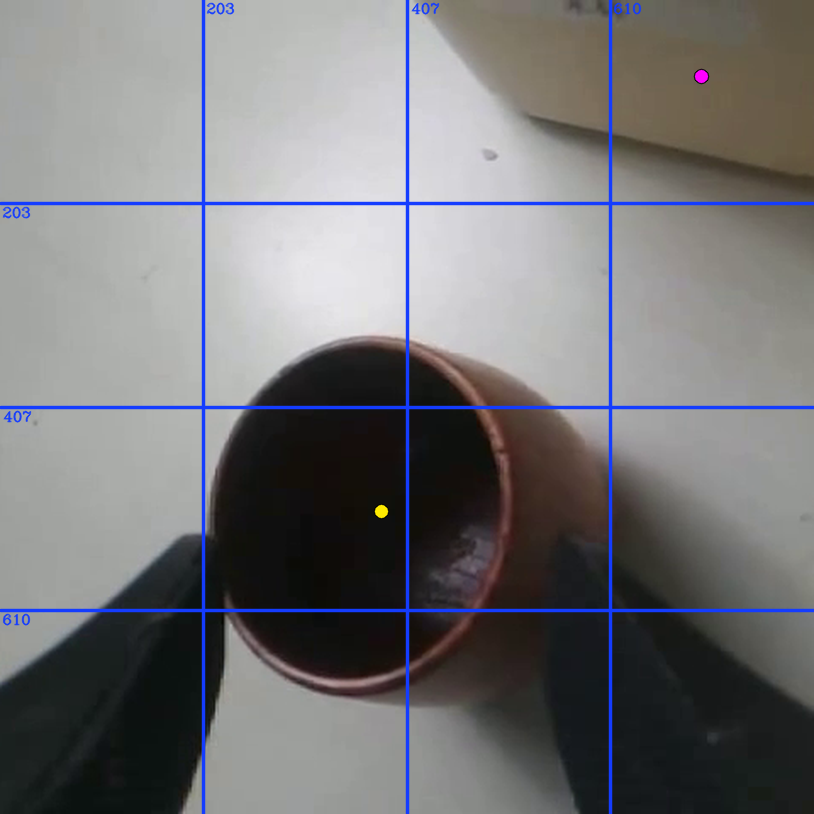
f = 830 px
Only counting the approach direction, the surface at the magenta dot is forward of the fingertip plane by 3 inches.
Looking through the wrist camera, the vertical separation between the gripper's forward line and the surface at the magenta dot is 3 inches up.
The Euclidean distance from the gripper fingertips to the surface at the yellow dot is 4 inches.
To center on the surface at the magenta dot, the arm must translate right.
